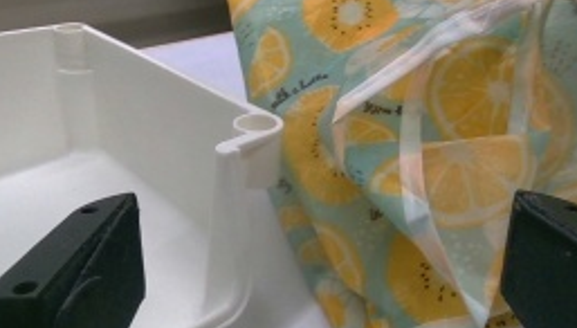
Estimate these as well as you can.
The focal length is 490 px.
(1) Which is further off, the surface at column 176, row 254 or the surface at column 463, row 133?
Solution: the surface at column 176, row 254
(2) Is distance camera to the surface at column 115, row 326 smaller than 10 centimetres? Yes or no?
Solution: yes
(3) Does the surface at column 248, row 239 sit beyond the 9 centimetres mark from the camera? Yes or no?
Solution: yes
(4) Report the depth value at the surface at column 472, row 275.
Solution: 16.0 centimetres
(5) Tell me the distance from the camera to the surface at column 492, row 281.
Solution: 15.9 centimetres
(6) Range to the surface at column 542, row 295?
Solution: 8.4 centimetres
